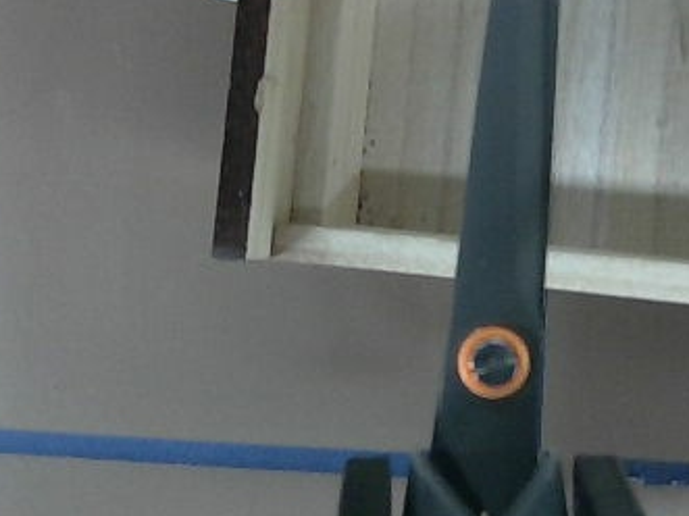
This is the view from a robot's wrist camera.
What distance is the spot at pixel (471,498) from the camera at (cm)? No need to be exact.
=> 15 centimetres.
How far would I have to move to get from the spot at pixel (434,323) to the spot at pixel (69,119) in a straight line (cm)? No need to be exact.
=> 18 centimetres.
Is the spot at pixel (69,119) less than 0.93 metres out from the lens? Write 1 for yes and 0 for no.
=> 1
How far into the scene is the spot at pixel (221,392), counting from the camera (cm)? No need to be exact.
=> 41 centimetres.
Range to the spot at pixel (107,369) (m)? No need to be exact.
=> 0.41 metres.
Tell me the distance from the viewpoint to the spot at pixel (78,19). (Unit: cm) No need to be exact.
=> 41 centimetres.
